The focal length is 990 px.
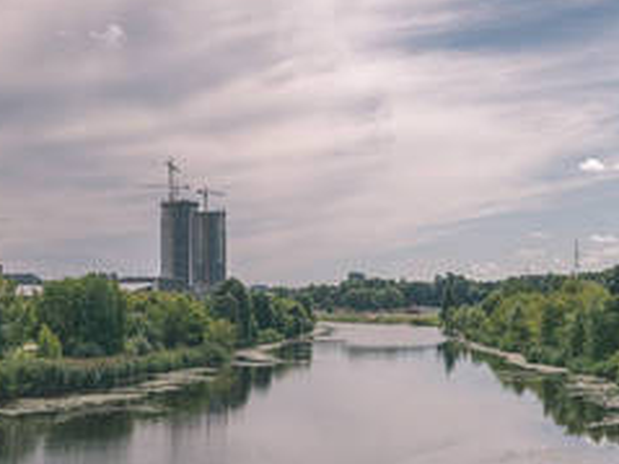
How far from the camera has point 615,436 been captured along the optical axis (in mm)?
38620

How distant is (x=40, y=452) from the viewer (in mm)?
36511

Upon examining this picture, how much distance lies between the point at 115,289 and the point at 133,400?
63.8 ft

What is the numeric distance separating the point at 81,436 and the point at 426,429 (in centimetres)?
1473

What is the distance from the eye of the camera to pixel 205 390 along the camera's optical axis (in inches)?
2453

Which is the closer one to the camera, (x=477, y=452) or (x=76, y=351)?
(x=477, y=452)

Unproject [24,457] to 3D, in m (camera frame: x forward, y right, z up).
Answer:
(35.33, -10.24, -8.12)

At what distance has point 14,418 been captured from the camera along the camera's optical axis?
46482 mm

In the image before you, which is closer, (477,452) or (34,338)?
(477,452)

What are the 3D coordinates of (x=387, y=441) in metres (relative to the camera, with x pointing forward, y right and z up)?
(39.43, 3.12, -8.45)

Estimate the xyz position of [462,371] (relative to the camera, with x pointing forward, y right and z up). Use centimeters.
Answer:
(7753, 1204, -1106)

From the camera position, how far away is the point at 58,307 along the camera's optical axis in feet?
231

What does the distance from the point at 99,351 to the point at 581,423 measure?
37915mm

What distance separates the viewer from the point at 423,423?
44881 millimetres

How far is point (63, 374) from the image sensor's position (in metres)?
58.8

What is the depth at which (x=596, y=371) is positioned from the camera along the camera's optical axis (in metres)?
66.5

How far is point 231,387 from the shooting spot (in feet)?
211

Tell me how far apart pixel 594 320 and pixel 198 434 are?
121ft

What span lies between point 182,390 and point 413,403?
52.3 feet

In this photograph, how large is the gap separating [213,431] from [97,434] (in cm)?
497
